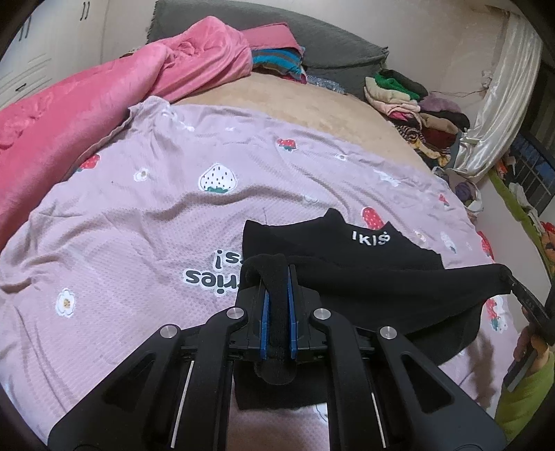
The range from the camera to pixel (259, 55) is 1.11 m.
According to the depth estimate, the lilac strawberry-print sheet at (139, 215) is 0.22 m from the camera.
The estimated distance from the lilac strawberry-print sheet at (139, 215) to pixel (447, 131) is 2.18 m.
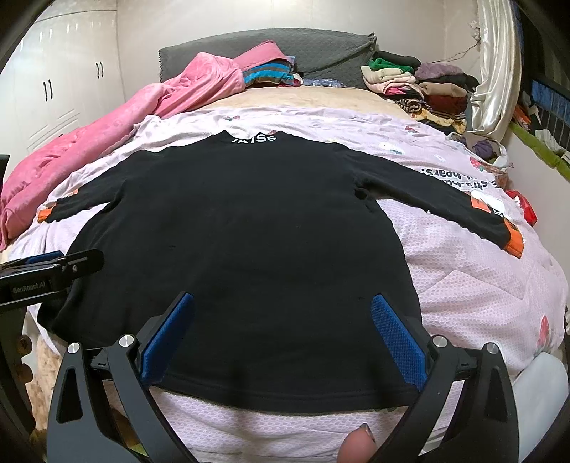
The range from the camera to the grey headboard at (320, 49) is 1.45 m.
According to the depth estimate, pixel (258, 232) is 0.22 m from the camera.
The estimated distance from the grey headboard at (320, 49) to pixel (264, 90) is 0.86 m.
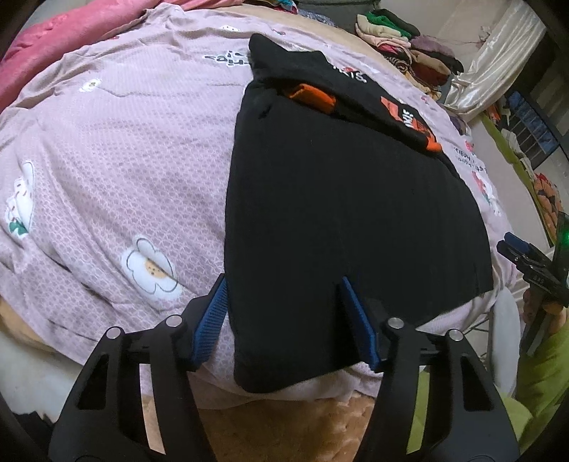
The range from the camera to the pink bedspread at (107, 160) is 0.11 m.
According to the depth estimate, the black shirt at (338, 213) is 0.14 m from the camera.
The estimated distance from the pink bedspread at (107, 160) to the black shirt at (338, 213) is 0.16 m.
